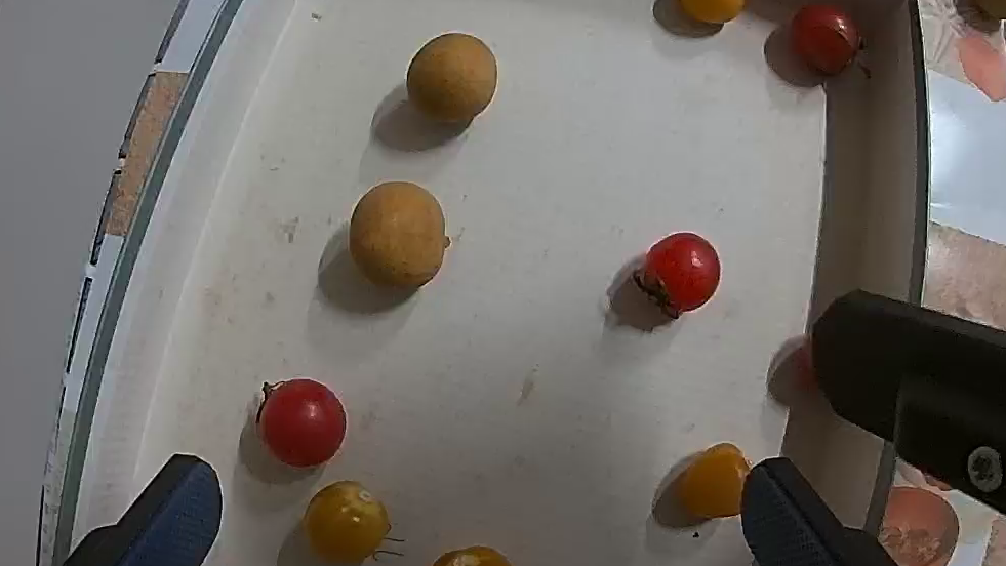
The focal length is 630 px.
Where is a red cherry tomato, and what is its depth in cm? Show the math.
Position in the image: (299, 418)
Endpoints: (301, 378), (301, 467)
Size in pixels = 467 - 378 = 89 px
True size ≈ 2.3 cm
Distance from the camera = focal length · true size / size in pixels = 630 · 2.3 / 89 = 16.3 cm
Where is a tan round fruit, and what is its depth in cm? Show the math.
Position in the image: (397, 229)
Endpoints: (398, 182), (398, 286)
Size in pixels = 286 - 182 = 104 px
True size ≈ 2.7 cm
Distance from the camera = focal length · true size / size in pixels = 630 · 2.7 / 104 = 16.4 cm
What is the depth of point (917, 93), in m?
0.152
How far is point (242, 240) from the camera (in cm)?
18.7
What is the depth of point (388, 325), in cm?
17.8
